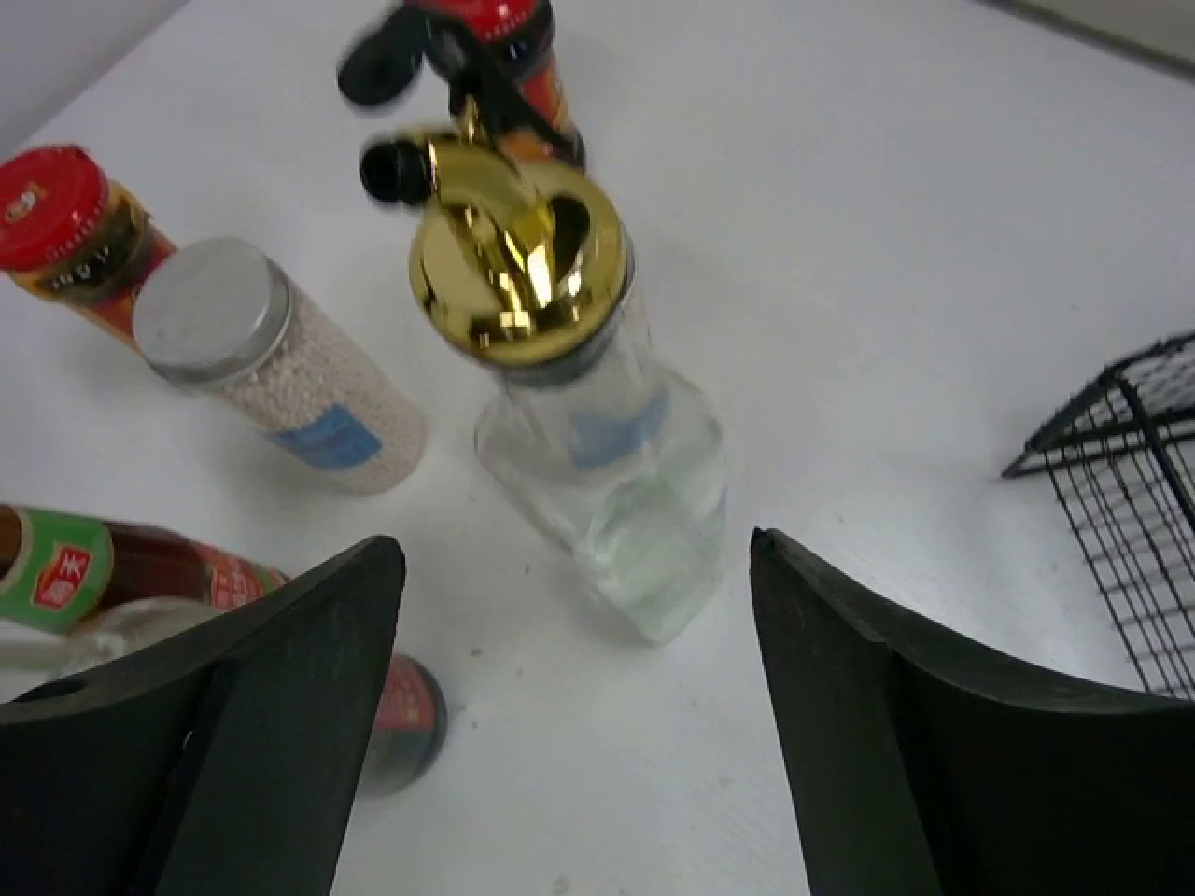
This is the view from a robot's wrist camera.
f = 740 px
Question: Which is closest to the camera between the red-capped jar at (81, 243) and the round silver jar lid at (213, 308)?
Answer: round silver jar lid

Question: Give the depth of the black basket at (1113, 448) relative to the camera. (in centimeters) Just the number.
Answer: 34.3

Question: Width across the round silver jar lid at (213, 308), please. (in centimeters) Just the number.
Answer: 5.7

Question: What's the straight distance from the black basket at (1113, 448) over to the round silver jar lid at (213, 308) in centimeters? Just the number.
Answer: 39.3

